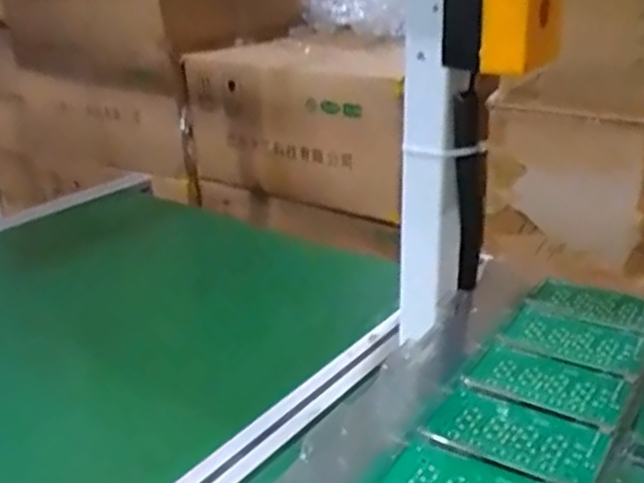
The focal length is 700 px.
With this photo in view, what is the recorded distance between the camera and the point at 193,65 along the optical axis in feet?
4.52

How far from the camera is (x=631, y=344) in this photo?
552 millimetres

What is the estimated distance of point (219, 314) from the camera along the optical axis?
3.369ft

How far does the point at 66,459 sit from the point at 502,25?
2.681 ft

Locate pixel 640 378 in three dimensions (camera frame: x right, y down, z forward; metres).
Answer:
(0.234, 0.100, 0.511)

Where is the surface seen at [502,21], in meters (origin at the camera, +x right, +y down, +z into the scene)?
(0.121, -0.148, 0.472)

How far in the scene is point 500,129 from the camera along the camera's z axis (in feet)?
3.43

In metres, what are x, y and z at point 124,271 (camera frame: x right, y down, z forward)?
(-0.295, 0.045, 1.049)

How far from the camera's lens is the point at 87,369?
967 millimetres

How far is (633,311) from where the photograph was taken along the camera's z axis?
600mm

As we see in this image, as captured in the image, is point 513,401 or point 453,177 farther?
point 453,177

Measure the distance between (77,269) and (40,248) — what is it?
6.5 cm

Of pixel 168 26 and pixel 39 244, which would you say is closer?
pixel 39 244

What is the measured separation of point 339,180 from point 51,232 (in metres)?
0.50

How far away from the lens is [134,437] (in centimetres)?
99.6

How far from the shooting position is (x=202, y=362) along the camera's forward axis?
1.05m

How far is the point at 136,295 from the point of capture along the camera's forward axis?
1.02 m

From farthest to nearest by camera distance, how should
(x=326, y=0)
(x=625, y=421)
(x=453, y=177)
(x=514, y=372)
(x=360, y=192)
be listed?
(x=326, y=0) → (x=360, y=192) → (x=453, y=177) → (x=514, y=372) → (x=625, y=421)

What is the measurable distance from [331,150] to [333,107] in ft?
0.28

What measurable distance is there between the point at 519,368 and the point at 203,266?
599mm

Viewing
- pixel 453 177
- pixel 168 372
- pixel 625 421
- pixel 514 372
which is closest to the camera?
pixel 625 421

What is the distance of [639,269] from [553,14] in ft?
2.14

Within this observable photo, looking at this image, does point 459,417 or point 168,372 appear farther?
point 168,372
